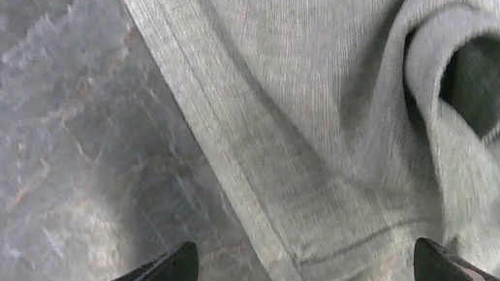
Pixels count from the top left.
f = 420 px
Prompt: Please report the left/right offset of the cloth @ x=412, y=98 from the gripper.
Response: 1.6 in to the right.

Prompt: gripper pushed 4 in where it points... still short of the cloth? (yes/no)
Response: No.

